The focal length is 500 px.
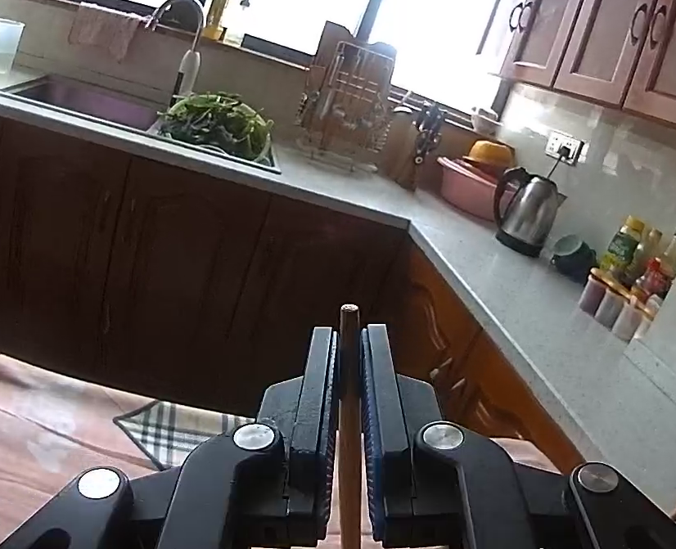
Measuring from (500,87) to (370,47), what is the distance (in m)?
0.712

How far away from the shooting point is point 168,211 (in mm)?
1173

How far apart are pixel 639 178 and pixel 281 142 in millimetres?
1125

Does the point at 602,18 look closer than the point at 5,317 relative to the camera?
Yes

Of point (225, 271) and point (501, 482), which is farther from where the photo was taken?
point (225, 271)

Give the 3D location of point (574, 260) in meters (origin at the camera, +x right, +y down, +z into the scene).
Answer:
(0.653, -0.025, 1.292)

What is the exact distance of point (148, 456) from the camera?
0.412 metres

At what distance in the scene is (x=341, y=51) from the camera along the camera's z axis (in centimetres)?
142.3

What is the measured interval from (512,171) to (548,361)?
0.784 m

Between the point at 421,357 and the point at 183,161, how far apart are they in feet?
2.303

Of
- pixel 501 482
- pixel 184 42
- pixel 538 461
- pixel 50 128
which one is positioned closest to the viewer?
pixel 501 482

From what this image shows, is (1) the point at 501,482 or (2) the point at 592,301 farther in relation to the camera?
(2) the point at 592,301

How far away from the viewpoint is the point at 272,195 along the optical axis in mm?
1198

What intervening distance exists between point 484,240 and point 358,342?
4.272 ft

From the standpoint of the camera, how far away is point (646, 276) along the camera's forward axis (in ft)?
3.426

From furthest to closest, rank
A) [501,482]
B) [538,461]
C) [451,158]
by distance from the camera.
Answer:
[451,158]
[538,461]
[501,482]

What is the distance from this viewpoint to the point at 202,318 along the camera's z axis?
1.326m

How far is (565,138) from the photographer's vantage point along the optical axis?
1567 millimetres

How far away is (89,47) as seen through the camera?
1.398 m

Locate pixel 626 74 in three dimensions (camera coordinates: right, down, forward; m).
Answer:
(0.672, -0.445, 0.965)

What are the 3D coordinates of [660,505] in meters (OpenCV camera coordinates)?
(0.389, 0.298, 0.482)

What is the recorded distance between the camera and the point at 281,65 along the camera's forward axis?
157.2 cm

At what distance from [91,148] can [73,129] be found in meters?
0.064
